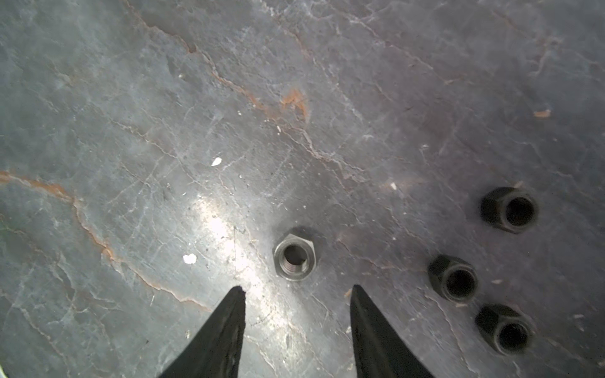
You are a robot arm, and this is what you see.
**Question:** If paper is unrolled rightward across the image from beyond both, which of the silver nut at 295,259 or the black nut at 452,274 vanishes under it first?
**Answer:** the silver nut

**Question:** To slide the silver nut at 295,259 horizontally in the image until it touches the black nut at 452,274, which way does the silver nut at 295,259 move, right or left?
**Answer:** right

